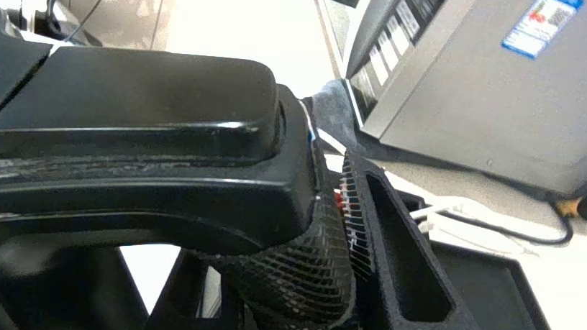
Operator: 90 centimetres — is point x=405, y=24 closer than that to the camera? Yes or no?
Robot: Yes
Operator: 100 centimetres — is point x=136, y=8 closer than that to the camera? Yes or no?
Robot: No
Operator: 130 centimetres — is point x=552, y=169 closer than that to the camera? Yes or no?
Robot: Yes
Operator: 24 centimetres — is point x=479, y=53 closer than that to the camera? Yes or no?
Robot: No
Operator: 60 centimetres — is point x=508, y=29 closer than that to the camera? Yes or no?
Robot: Yes
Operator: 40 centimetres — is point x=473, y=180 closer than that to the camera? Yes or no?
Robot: No
